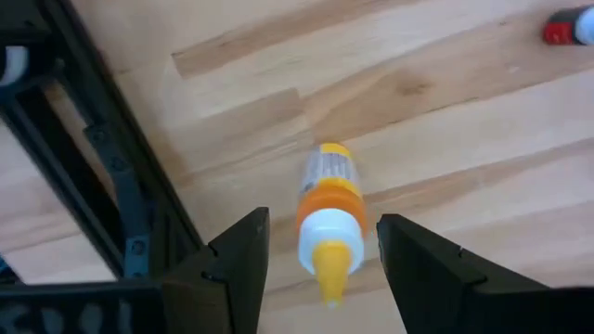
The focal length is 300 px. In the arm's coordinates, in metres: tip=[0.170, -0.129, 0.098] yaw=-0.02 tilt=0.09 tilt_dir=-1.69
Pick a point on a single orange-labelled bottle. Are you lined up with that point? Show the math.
Single orange-labelled bottle: at (329, 199)
Spot straight below the gripper: (324, 202)
Error right in the picture ≈ 0.002 m
Error up in the picture ≈ -0.002 m
Picture right, in the arm's axes = (cos(yaw), sin(yaw)) = (cos(-0.02), sin(-0.02)) = (1.000, -0.020)
Picture up, in the arm's axes = (-sin(yaw), cos(yaw)) = (0.020, 1.000)
Move = error right × picture right + error up × picture up = 0.002 × (1.000, -0.020) + (-0.002) × (0.020, 1.000) = (0.002, -0.002) m
Target = tip + move = (0.170, -0.129) + (0.002, -0.002) = (0.172, -0.131) m
Distance to move = √(0.002² + (-0.002)²) = 0.003 m
Lined up (within 0.02 m)? 0.003 < 0.02, so yes
